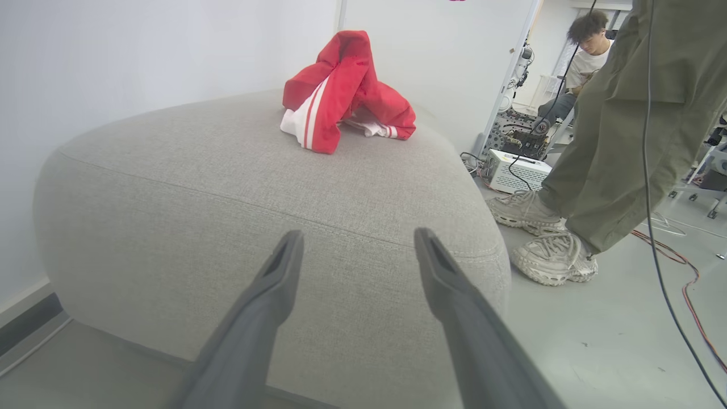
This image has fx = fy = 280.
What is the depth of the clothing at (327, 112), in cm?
34.3
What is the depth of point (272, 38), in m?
0.909
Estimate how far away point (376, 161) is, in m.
0.338
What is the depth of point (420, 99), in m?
1.502
